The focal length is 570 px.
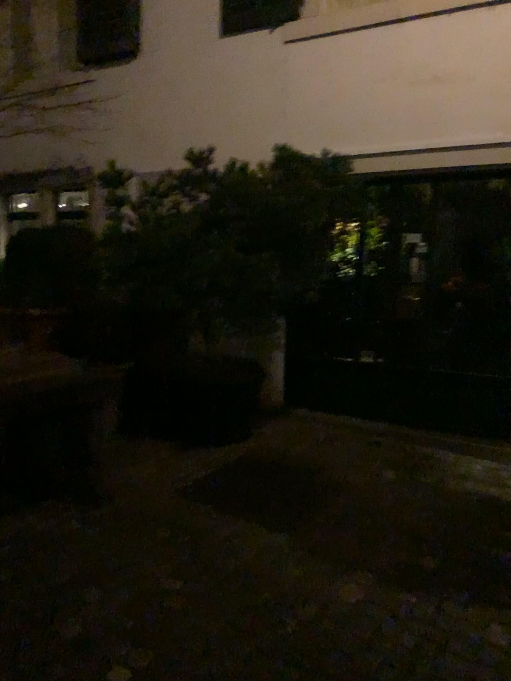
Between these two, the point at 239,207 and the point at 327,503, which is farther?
the point at 239,207

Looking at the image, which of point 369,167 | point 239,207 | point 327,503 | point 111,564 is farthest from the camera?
point 369,167

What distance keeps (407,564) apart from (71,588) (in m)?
1.51

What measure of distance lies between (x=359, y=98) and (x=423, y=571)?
3.30 m

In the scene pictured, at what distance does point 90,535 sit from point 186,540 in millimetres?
464

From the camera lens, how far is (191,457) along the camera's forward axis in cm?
383

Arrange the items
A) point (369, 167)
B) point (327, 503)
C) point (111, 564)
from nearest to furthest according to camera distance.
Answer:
point (111, 564), point (327, 503), point (369, 167)

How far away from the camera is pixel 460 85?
388cm

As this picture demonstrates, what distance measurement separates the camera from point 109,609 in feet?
7.31

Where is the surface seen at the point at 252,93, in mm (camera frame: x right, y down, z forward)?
(-13, -1982, 4688)

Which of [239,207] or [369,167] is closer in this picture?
[239,207]

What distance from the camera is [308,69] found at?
4.45m

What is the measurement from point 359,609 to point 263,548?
23.5 inches

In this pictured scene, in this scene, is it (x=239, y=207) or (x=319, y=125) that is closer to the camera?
(x=239, y=207)

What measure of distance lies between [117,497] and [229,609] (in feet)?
3.71

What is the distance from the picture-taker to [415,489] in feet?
11.4

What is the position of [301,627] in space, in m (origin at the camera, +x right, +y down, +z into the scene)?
(0.18, 1.13, 2.17)

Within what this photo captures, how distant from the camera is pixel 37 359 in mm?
3074

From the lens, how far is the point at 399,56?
4.07 metres

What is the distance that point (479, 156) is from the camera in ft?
12.8

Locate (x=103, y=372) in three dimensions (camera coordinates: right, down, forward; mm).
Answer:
(-795, 208, 2998)

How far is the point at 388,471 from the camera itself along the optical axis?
3.74 meters

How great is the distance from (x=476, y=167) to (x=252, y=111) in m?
1.85
